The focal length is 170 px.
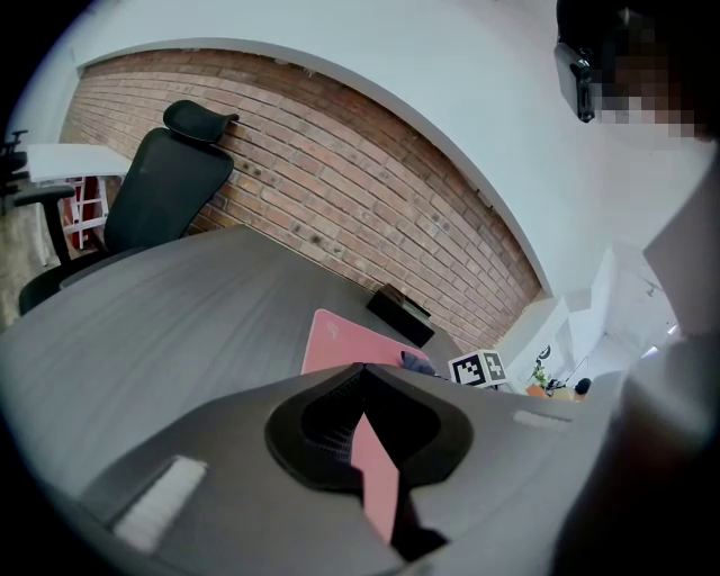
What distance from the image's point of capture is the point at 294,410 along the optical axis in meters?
0.054

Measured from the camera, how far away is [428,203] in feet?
2.136

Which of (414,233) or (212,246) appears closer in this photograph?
(212,246)

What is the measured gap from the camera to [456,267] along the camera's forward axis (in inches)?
30.89

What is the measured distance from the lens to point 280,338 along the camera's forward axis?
0.913 ft

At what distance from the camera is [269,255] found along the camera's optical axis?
508 mm

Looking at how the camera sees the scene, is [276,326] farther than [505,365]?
No

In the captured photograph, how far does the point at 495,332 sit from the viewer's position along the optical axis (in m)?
1.038

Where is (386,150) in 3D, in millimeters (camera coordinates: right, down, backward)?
(97, -513, -553)

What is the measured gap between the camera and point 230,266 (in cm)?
34.6

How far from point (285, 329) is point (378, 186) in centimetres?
59.7

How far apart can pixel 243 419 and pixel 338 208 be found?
2.213 ft

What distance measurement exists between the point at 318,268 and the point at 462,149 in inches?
27.84

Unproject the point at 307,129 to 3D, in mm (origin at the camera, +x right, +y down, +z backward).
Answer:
(-201, -574, -491)

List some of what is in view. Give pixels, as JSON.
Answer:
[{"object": "black office chair", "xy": [169, 186]}]

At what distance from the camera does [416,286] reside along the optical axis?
2.626ft

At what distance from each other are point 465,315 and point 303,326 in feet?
3.131

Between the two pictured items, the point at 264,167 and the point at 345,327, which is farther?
the point at 264,167
